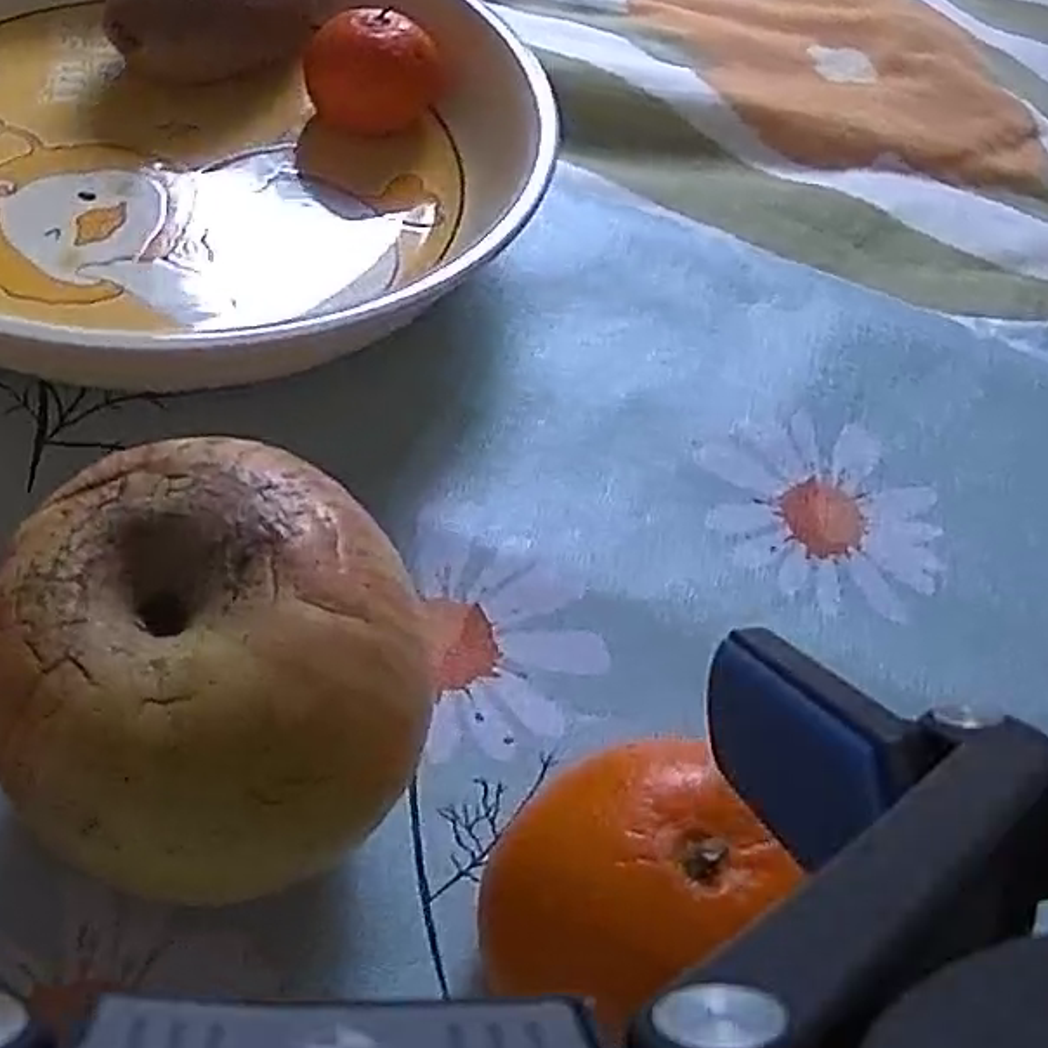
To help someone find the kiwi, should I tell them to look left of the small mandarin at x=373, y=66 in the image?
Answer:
yes
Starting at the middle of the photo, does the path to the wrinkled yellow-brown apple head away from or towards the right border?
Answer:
away from
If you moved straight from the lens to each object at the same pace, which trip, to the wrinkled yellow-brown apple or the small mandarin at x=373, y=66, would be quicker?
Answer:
the wrinkled yellow-brown apple
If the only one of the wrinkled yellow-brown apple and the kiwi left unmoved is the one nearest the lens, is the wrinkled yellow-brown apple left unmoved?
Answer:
yes
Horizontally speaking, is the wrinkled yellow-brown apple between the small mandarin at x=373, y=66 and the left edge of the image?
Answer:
yes
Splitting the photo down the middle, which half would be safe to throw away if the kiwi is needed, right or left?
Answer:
right
